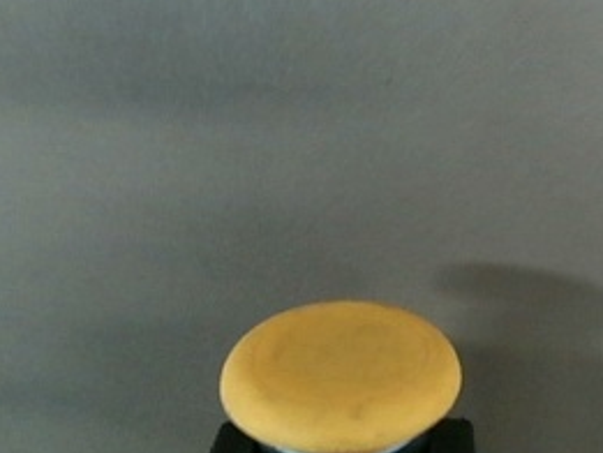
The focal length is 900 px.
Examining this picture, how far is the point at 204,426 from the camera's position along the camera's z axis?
23.6cm

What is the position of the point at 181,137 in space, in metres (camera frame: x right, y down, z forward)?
(-0.028, -0.021, 0.216)

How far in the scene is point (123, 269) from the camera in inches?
9.17

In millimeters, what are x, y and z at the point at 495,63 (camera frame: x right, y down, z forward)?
(40, -34, 181)

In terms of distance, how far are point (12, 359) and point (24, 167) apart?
0.182ft

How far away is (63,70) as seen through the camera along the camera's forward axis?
0.22 m

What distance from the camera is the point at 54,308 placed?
0.24 m

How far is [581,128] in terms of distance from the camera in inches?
6.97

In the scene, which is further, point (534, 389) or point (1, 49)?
point (1, 49)

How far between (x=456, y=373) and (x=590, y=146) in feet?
0.19

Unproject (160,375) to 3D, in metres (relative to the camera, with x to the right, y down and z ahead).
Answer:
(-0.035, 0.037, 0.237)

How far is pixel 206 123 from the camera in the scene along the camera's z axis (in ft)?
0.70

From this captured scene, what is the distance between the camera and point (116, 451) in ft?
0.82

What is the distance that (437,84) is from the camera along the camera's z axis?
187 mm

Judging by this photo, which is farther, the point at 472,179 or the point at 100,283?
the point at 100,283

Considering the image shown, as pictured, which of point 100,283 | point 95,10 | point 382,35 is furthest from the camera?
point 100,283

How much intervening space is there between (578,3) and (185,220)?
0.11m

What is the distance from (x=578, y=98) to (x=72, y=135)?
12.3cm

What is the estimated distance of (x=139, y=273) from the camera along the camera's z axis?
0.23 metres

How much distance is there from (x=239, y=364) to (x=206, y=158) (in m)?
0.07

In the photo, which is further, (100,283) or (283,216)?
(100,283)

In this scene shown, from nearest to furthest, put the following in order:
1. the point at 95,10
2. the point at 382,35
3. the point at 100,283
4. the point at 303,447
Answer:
the point at 303,447
the point at 382,35
the point at 95,10
the point at 100,283
